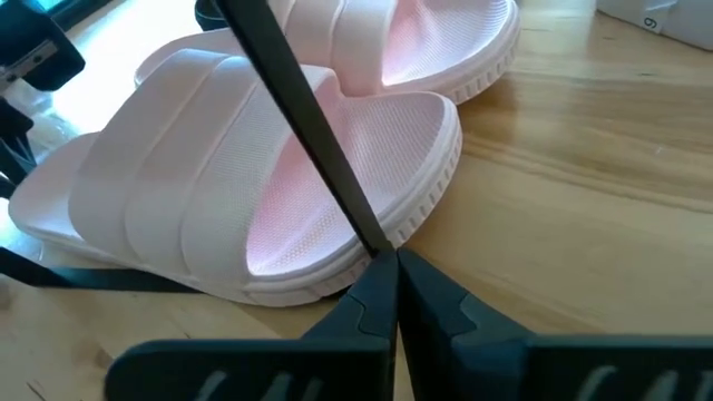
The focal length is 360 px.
I'd like the distance from the camera to point (652, 302).
Answer: 4.2 inches.
I'm trying to figure out if point (100, 97) or point (485, 279) is closer to the camera. Which?
Answer: Point (485, 279).
Which has the lower depth value, point (472, 144) or point (569, 270)?
Answer: Point (569, 270).
